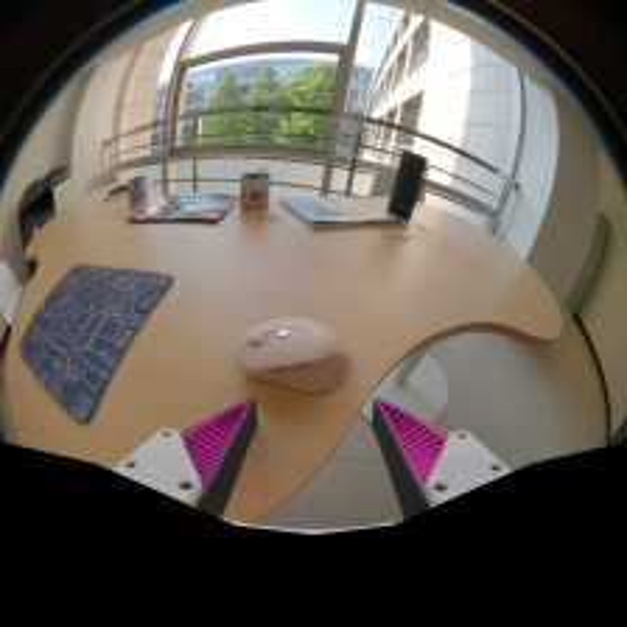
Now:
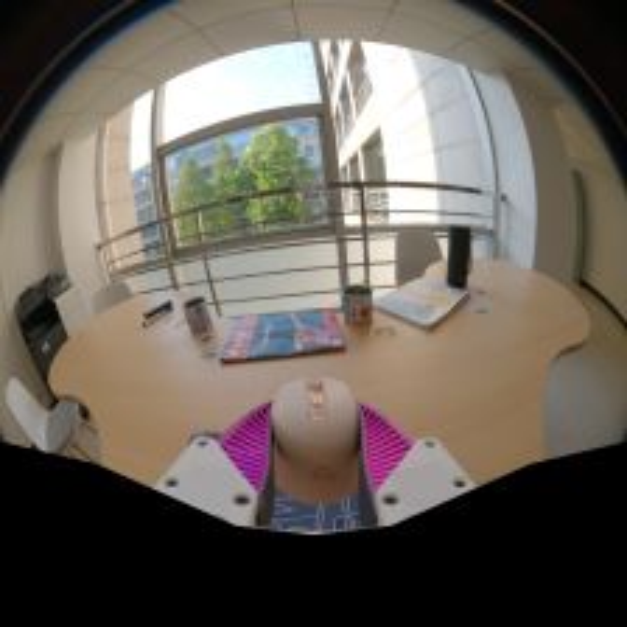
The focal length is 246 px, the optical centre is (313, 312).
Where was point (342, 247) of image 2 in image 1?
[328, 173]
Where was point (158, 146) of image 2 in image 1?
[182, 60]
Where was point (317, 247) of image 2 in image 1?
[302, 166]
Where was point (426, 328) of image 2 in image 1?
[311, 225]
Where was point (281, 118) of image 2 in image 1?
[302, 50]
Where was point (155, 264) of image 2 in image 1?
[152, 159]
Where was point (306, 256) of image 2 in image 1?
[291, 173]
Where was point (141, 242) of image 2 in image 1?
[145, 139]
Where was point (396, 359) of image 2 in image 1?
[249, 237]
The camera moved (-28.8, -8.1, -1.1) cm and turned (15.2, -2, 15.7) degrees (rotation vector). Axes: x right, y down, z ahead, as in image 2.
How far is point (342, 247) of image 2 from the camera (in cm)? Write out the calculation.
In image 1: (328, 173)
Lens distortion: too large to triangulate
Depth by eye ≈ 191.4 cm
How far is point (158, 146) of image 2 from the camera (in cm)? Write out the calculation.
In image 1: (182, 60)
Lens distortion: too large to triangulate
Depth by eye ≈ 147.8 cm
